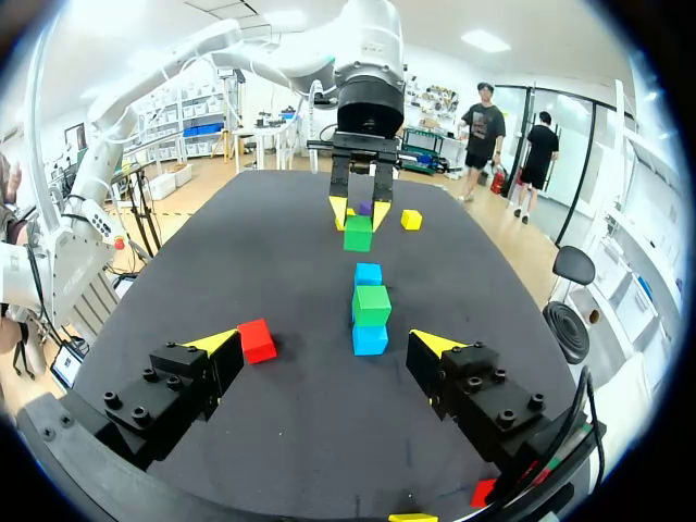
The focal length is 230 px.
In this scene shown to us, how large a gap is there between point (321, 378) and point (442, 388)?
157 millimetres

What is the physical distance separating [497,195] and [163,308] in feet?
15.664

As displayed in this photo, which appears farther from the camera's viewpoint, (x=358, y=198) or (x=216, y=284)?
(x=358, y=198)

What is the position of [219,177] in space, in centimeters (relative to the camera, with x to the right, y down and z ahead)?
(-161.3, -107.1, 285.9)

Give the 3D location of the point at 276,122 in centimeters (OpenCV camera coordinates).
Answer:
(-63.3, -147.7, 224.2)

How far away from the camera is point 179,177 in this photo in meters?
2.591

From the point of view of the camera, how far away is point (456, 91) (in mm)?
3234

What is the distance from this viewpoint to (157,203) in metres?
2.202

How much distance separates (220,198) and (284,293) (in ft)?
1.176

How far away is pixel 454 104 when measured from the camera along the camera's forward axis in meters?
3.413

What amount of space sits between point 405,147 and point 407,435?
166.91 inches

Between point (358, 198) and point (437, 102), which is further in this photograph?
point (437, 102)

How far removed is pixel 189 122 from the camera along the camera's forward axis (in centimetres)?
353.7

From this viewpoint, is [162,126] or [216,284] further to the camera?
[162,126]

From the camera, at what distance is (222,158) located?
12.547 ft

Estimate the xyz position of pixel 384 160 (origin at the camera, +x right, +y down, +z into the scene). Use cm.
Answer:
(6.0, -10.8, 24.8)

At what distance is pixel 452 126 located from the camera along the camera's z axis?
12.055ft

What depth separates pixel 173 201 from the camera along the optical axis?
2.249 m

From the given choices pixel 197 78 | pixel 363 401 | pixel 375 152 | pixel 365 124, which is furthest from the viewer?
pixel 197 78

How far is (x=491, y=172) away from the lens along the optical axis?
12.507 feet

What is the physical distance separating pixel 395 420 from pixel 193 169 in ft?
14.285

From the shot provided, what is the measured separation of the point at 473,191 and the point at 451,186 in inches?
17.40

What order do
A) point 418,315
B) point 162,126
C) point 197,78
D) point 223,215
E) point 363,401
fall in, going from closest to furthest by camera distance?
point 363,401 → point 418,315 → point 223,215 → point 197,78 → point 162,126
